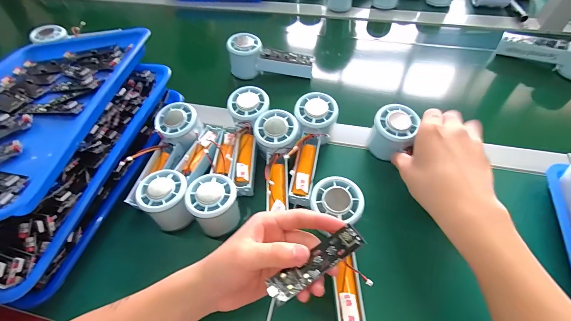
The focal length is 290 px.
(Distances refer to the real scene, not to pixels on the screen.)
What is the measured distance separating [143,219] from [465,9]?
754 millimetres

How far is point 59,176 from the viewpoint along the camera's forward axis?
31.6 centimetres

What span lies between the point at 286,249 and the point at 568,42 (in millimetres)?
567

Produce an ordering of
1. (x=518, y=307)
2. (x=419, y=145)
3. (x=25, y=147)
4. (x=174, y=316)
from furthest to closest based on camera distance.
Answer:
(x=25, y=147)
(x=419, y=145)
(x=174, y=316)
(x=518, y=307)

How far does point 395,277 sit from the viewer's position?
337 millimetres

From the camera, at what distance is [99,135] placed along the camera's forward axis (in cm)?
36.4

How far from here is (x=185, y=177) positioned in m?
0.361

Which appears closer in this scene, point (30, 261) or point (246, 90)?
point (30, 261)

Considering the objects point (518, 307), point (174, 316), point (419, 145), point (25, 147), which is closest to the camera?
point (518, 307)

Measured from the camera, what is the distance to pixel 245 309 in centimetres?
31.1

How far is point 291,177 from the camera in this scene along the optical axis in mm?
365

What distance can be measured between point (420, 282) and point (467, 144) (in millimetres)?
161

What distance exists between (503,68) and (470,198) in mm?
431

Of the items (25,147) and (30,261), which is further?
(25,147)

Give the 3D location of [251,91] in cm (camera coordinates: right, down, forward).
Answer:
(-4.9, -10.0, 41.3)

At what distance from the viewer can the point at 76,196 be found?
0.330m

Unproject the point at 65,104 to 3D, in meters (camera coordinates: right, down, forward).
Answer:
(-0.286, -0.073, 0.373)

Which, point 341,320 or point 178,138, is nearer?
point 341,320

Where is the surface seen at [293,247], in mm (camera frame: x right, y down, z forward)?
(7, 75, 246)

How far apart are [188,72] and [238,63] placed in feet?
3.891

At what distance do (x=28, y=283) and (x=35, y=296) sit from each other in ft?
0.117

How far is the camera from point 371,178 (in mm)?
408

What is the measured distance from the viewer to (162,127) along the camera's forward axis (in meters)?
0.393
